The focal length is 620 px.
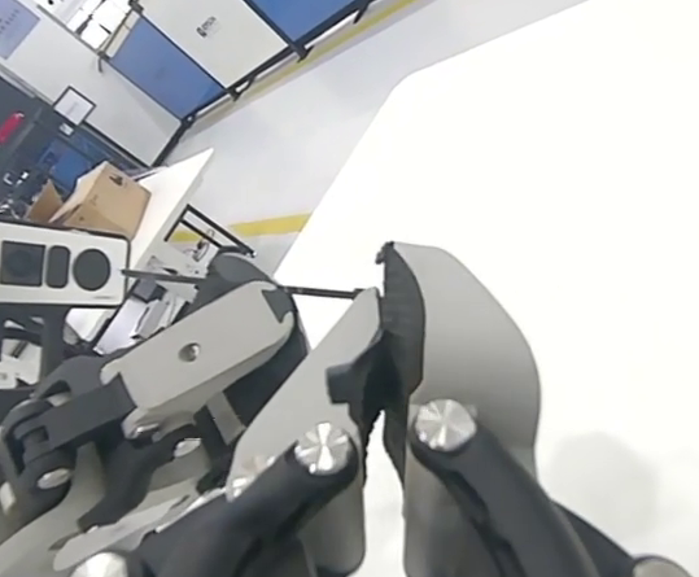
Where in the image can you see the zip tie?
(320, 288)

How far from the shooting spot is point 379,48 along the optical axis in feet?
9.106

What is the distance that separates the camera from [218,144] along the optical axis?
4069 millimetres

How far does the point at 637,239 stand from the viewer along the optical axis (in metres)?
0.315

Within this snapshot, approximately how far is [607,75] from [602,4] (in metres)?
0.100

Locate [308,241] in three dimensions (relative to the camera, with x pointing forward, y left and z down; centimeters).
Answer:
(64.3, 3.5, -5.0)

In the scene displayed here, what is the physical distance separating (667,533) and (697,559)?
0.014m

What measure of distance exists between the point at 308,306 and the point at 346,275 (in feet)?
0.160

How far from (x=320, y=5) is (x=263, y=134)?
83.1cm

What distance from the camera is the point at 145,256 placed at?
143.4cm

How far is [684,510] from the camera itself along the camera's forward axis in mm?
220

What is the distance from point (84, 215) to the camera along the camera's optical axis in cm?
163.4

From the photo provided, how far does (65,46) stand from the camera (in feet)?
15.896

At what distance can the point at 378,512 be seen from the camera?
0.346 m

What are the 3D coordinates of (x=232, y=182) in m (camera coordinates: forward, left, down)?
(3.312, 0.596, -0.583)
